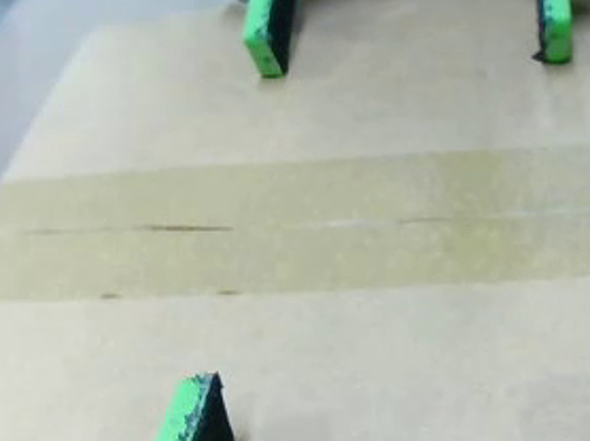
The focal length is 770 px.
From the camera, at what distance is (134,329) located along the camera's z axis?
184mm

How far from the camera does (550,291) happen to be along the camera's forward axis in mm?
165

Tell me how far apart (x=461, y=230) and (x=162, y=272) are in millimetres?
75

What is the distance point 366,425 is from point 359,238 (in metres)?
0.052

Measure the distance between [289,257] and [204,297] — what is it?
23 mm

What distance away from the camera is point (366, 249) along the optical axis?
0.612ft

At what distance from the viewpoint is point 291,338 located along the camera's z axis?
6.82 inches

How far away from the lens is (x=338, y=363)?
0.545ft

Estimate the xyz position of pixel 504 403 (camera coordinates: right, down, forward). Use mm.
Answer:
(41, 37, 150)

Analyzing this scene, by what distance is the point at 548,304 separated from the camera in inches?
6.42

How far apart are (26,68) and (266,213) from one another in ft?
1.236

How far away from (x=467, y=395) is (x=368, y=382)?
0.021 meters

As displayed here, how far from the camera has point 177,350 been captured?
6.99 inches

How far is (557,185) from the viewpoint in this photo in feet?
0.614

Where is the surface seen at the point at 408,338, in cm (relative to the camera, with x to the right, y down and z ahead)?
(2.4, 2.6, 16.7)

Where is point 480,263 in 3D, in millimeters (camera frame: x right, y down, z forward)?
(43, 10, 176)

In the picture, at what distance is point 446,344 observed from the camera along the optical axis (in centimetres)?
16.3
